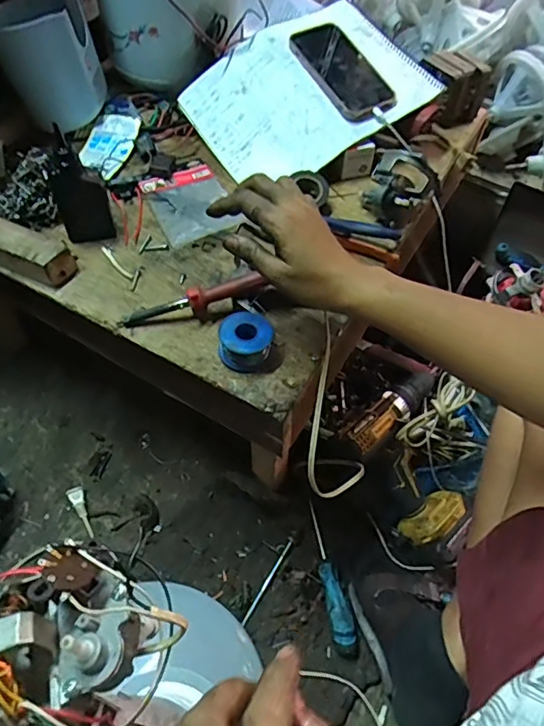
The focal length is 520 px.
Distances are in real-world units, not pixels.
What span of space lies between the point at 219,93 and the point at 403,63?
26.2 cm

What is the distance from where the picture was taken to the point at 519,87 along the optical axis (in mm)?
927

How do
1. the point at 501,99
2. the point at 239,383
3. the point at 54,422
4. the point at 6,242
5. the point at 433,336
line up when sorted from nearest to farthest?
the point at 433,336 < the point at 239,383 < the point at 6,242 < the point at 54,422 < the point at 501,99

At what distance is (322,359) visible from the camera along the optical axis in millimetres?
536

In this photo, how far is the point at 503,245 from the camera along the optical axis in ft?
2.988

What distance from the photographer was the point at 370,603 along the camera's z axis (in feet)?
2.121

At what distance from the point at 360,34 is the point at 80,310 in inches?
22.05

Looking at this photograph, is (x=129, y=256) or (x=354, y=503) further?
(x=354, y=503)

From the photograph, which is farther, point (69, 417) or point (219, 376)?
point (69, 417)

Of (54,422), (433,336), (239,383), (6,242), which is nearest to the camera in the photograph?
(433,336)

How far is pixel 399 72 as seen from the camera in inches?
28.92

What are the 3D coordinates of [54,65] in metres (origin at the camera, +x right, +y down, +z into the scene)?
(-0.276, -0.377, 0.660)

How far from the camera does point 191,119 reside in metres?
0.741

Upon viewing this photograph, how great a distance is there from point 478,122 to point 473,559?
0.635 meters

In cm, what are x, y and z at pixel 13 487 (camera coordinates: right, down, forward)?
(-39.0, 18.8, 79.0)

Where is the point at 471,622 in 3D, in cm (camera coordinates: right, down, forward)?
(19.0, 24.7, 49.6)

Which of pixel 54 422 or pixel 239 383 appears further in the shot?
pixel 54 422

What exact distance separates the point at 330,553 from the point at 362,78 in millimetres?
651

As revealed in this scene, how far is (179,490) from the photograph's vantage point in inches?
31.06

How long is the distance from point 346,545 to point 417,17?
0.949m

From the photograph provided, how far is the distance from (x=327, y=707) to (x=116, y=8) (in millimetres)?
947

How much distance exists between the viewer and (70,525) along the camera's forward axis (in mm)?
763

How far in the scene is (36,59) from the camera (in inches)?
25.70
